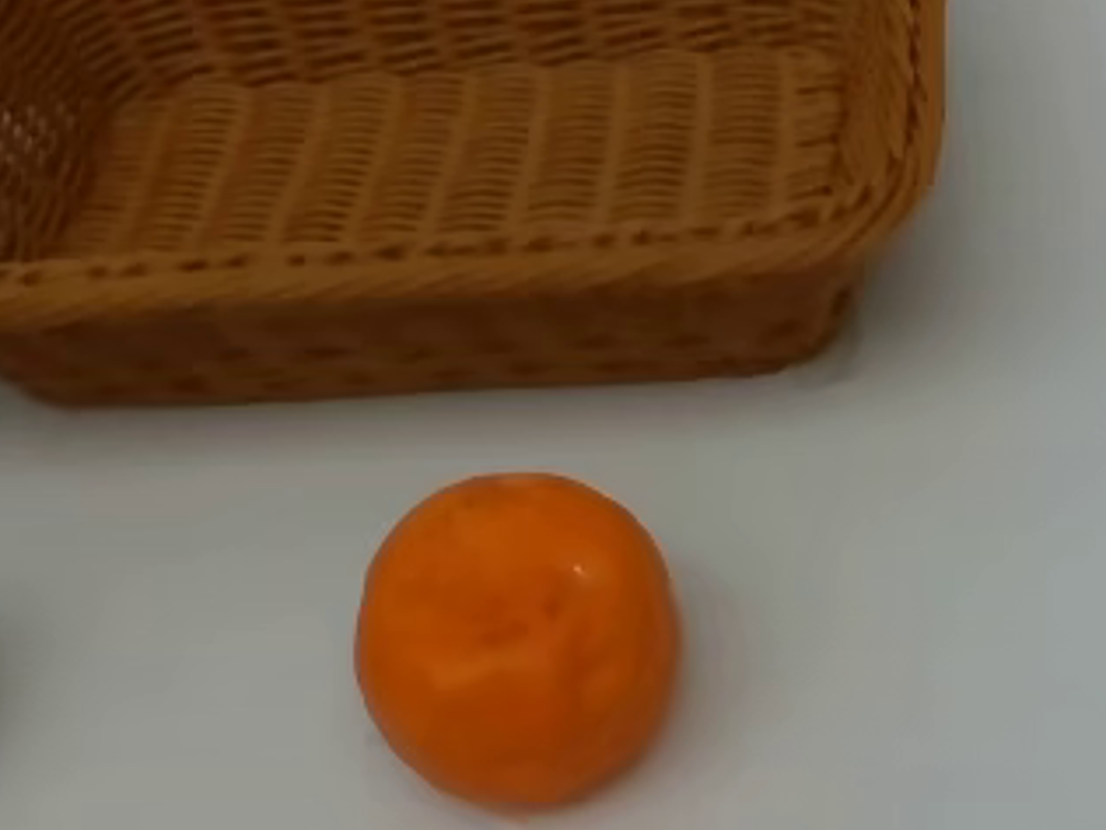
The light orange-tan basket near <579, 117> is smaller than the orange near <516, 628> in real life: false or true?
Answer: false
Two boxes are each made to snugly fit one item, the orange near <516, 628> or the light orange-tan basket near <579, 117>. Which box is made for the orange near <516, 628>, the bigger box or the smaller box?
Answer: the smaller box
